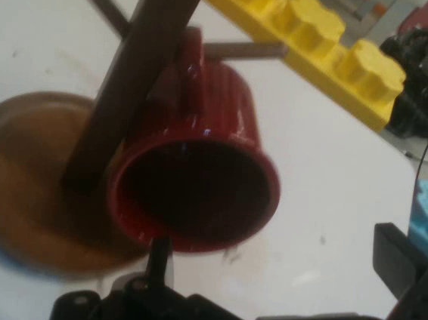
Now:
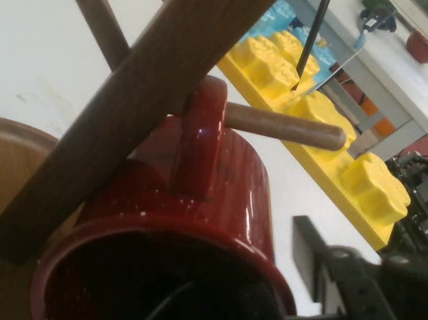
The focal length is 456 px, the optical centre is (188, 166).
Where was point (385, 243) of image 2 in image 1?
[387, 121]
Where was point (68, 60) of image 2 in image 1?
[73, 29]
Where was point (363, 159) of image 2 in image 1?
[355, 48]
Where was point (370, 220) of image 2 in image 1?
[370, 103]
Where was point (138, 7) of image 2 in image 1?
out of view
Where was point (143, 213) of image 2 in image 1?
[166, 131]
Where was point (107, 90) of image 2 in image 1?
[121, 56]
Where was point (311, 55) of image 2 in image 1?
out of view
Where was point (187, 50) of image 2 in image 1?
[168, 18]
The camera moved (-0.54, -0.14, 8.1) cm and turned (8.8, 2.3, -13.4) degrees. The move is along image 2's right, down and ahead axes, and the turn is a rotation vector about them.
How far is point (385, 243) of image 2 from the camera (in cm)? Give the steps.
In image 1: (387, 121)
Lens distortion: small
Without the rotation = (387, 121) rotated by (-8.8, -2.3, 13.4) degrees = (363, 235)
Parallax in x = 363 - 385 = -22 px
Pixels from centre = 363 - 188 = 175 px
Depth = (focal length * move right - pixels from centre * move ahead) / parallax = (456 * (-0.54) - 175 * 8.1) / (-22) = (-246.24 - 1417.5) / (-22) = -1663.74 / (-22) = 75.6 cm
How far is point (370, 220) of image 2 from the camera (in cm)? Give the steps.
In image 1: (370, 103)
Lens distortion: small
Without the rotation = (370, 103) rotated by (-8.8, -2.3, 13.4) degrees = (350, 214)
Parallax in x = 350 - 370 = -20 px
Pixels from centre = 350 - 188 = 162 px
Depth = (focal length * move right - pixels from centre * move ahead) / parallax = (456 * (-0.54) - 162 * 8.1) / (-20) = (-246.24 - 1312.2) / (-20) = -1558.44 / (-20) = 77.9 cm
